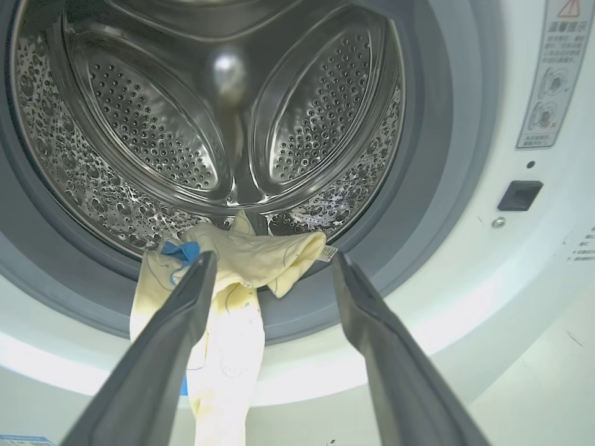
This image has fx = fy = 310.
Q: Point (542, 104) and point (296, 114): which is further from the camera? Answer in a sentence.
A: As for point (542, 104) and point (296, 114), the farther away is point (296, 114).
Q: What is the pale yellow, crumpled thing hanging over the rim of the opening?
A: A piece of cloth or clothing
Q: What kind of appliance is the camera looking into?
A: A front-loading washing machine
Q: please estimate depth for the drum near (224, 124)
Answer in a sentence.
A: From the look of it, the drum near (224, 124) is 51.3 cm from the camera.
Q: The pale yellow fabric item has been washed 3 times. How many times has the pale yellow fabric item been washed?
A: The pale yellow fabric item has been washed 3 times.
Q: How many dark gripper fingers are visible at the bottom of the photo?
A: Two
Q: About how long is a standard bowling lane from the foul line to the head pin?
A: About 60 feet (18 metres)
